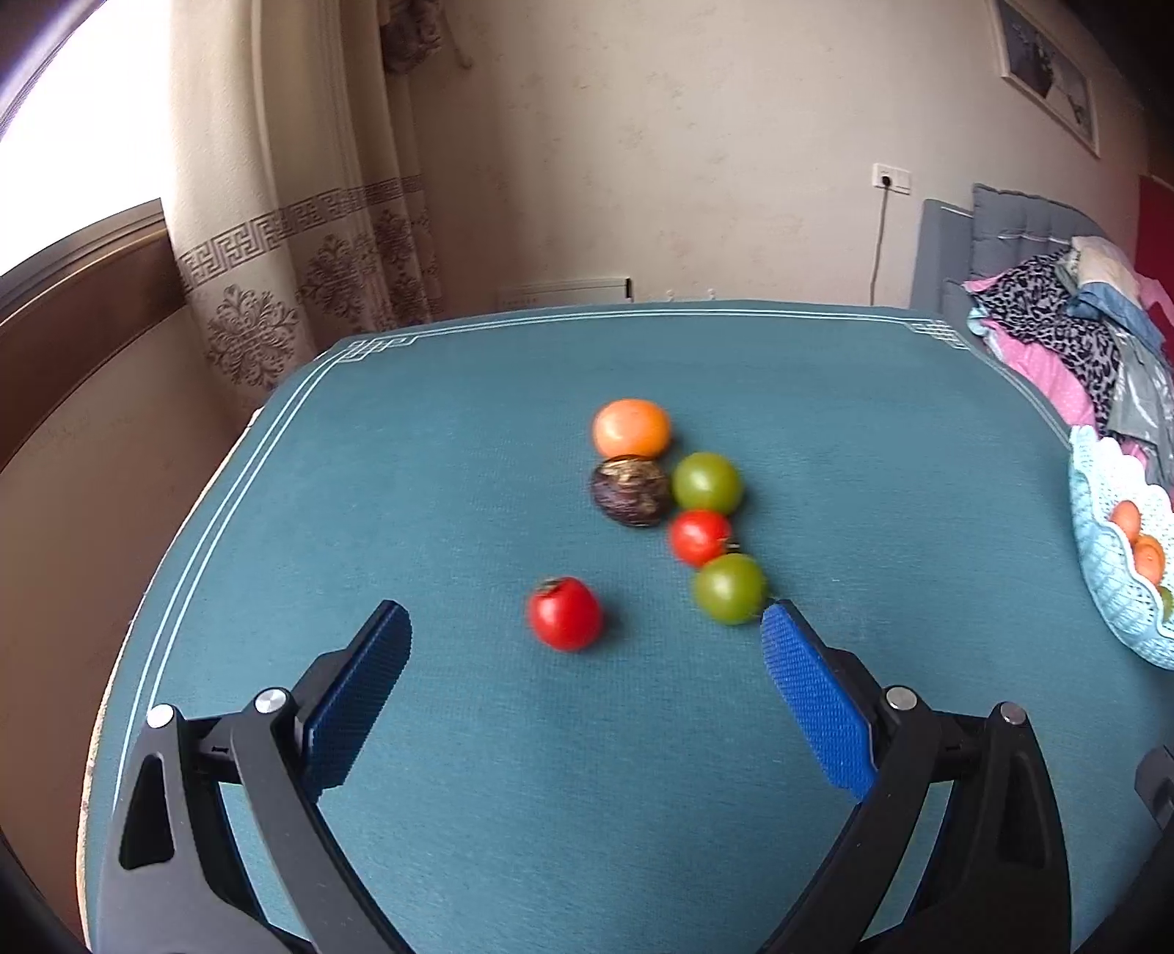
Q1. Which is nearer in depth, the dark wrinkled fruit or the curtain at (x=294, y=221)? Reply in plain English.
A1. The dark wrinkled fruit is nearer.

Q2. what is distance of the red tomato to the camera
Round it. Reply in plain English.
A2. It's 0.17m away.

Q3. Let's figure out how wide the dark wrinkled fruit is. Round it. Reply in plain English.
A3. I'd estimate 0.04m.

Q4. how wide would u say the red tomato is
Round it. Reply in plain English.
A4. Probably around 0.03m.

